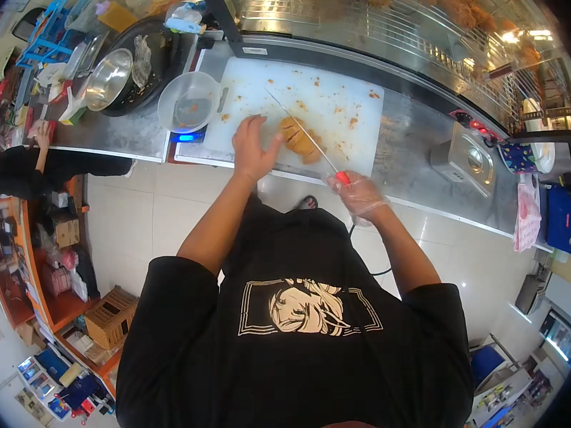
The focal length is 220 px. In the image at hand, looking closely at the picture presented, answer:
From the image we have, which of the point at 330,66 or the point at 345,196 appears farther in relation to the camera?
the point at 330,66

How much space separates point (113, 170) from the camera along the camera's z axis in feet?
3.853

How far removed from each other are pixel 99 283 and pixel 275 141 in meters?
2.370

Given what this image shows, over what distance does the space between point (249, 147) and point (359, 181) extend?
9.29 inches

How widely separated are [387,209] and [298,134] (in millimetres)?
269

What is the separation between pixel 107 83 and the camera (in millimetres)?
445

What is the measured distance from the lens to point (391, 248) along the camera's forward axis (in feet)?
1.307

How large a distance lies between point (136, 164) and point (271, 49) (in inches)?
54.98

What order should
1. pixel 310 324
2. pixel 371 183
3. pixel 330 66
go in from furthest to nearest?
pixel 330 66 → pixel 371 183 → pixel 310 324

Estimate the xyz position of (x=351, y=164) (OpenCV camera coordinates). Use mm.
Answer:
(164, -122, 519)

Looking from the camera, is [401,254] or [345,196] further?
[345,196]

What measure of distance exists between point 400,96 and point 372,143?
183 millimetres

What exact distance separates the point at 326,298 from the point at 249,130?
0.361 m

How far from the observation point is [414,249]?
37.6 cm

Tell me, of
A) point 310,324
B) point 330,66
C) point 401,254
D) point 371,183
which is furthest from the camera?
point 330,66

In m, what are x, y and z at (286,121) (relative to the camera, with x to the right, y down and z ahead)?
(0.004, -0.225, 0.502)

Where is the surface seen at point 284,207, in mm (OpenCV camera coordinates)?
(-5, -44, 1419)

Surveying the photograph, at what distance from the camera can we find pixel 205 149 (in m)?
0.547

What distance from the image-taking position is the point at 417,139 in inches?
19.92

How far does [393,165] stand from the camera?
1.715ft

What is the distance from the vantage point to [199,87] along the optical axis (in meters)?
0.497

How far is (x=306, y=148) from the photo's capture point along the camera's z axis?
51.2 centimetres
